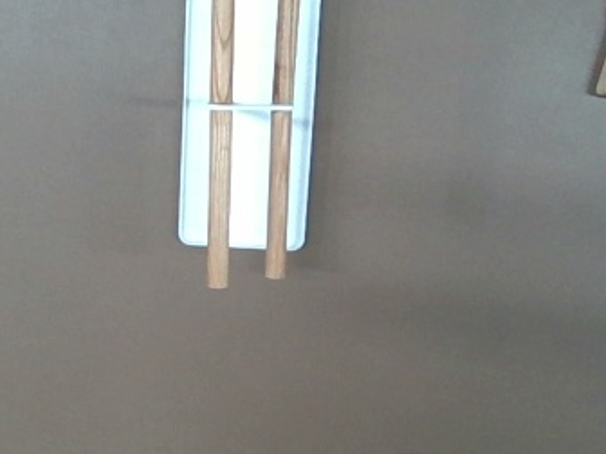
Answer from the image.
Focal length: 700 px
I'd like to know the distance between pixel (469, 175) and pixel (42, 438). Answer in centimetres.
44.7

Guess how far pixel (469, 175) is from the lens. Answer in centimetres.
59.8

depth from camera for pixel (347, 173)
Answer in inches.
23.3

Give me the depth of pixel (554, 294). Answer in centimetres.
62.3

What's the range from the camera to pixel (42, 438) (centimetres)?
62.1

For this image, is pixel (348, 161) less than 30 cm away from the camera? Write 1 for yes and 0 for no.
0

